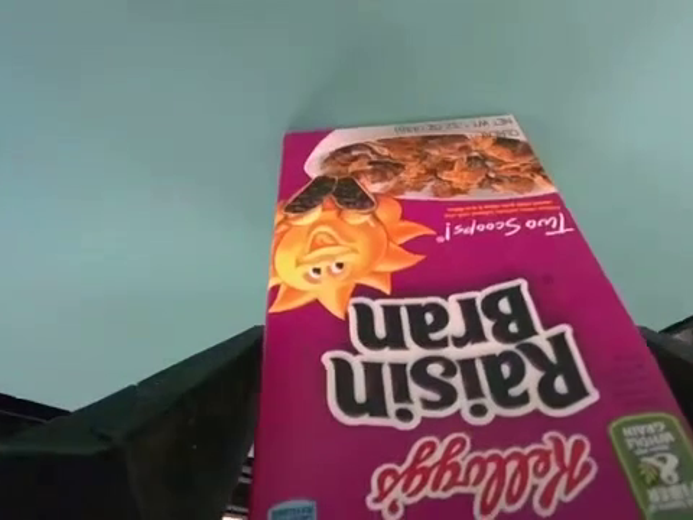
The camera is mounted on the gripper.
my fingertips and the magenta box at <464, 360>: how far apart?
3.0 cm in a straight line.
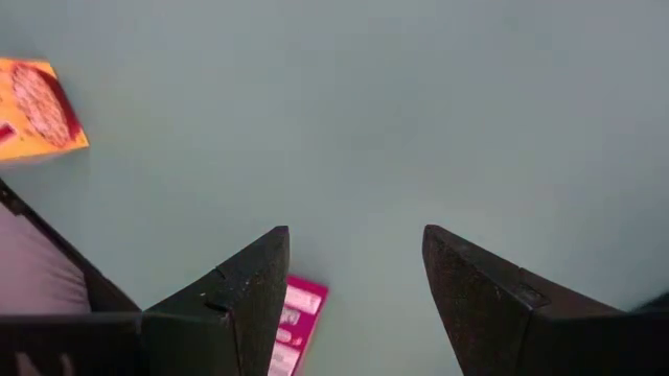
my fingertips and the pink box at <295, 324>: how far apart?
14.3 cm in a straight line.
